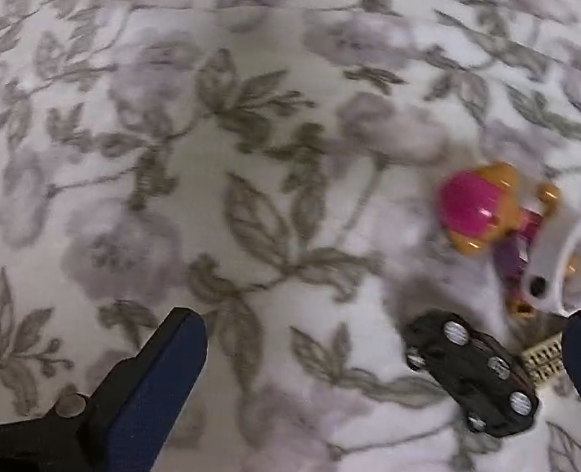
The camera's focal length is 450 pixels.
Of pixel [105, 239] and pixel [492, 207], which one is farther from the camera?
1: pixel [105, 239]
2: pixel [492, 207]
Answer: 1: pixel [105, 239]
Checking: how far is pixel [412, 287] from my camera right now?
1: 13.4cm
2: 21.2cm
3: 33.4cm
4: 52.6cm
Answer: 2: 21.2cm
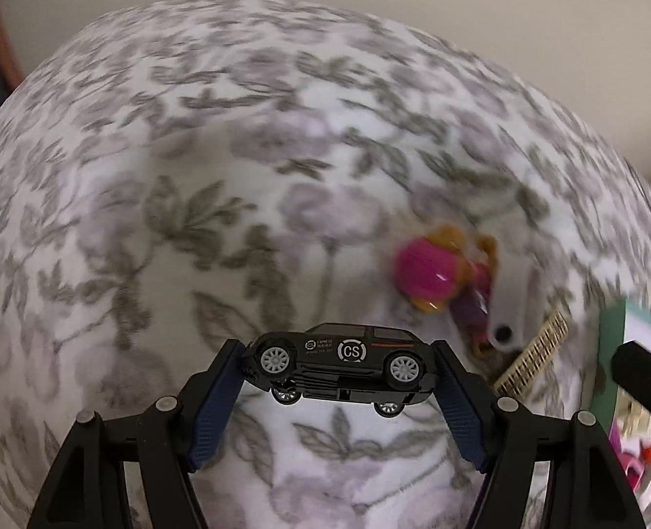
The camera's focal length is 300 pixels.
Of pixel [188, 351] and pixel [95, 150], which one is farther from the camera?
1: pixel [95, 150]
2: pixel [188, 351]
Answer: 1: pixel [95, 150]
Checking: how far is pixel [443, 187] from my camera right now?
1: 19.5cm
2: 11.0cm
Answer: 1: 19.5cm
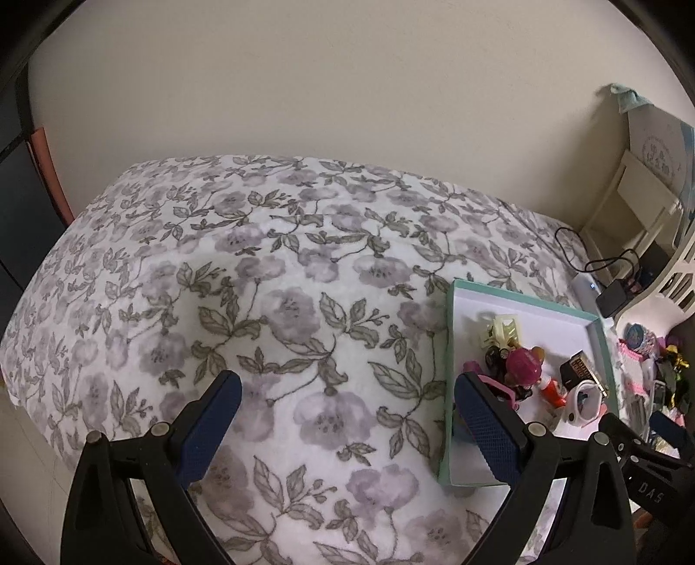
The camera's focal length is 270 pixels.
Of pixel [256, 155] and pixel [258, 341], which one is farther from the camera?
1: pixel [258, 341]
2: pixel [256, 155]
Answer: 2: pixel [256, 155]
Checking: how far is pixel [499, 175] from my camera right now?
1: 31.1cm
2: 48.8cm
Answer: 2: 48.8cm
